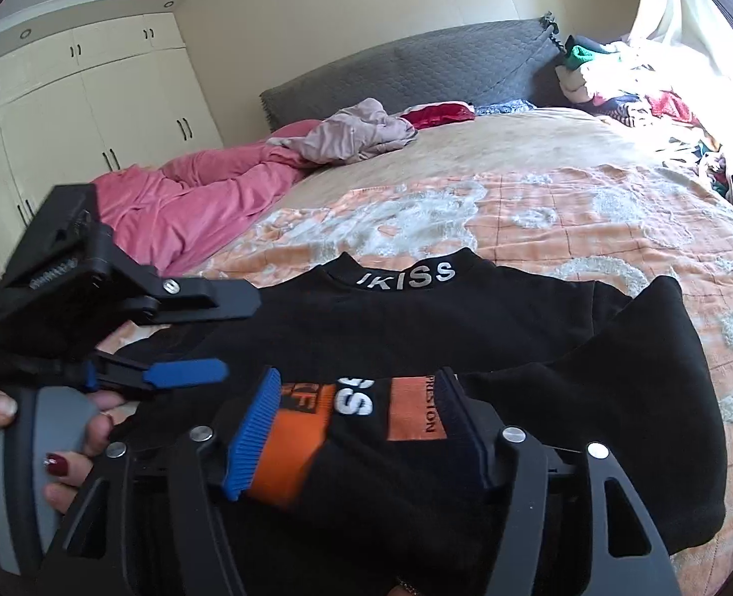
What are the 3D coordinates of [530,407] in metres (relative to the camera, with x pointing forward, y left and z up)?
(0.146, -0.091, -0.060)

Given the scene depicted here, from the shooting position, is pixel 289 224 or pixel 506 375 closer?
pixel 506 375

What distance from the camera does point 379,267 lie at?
13.31 inches

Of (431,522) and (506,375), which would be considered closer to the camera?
(431,522)

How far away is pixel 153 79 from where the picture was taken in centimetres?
168.3

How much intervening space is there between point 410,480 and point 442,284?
0.172 metres

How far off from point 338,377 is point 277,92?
8.048ft

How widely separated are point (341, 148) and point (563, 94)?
1.451m

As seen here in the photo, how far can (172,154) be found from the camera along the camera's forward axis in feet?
6.680

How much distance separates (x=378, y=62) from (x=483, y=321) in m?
2.094

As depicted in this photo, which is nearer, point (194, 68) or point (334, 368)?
point (334, 368)

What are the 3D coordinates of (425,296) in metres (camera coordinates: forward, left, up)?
(0.255, -0.049, 0.001)

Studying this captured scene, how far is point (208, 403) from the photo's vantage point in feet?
0.693

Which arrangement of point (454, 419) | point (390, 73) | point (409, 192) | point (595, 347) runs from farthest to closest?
1. point (390, 73)
2. point (409, 192)
3. point (595, 347)
4. point (454, 419)

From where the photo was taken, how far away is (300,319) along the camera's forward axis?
0.282m

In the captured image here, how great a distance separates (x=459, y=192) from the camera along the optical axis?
0.473m

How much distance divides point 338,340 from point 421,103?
1916mm

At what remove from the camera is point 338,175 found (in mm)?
940

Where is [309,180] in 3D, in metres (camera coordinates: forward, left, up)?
(1.059, 0.207, 0.430)

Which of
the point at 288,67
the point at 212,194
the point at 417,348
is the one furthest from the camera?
the point at 288,67

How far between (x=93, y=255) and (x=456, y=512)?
17.3 cm

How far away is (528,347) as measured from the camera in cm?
17.6

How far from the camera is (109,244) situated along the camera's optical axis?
7.1 cm
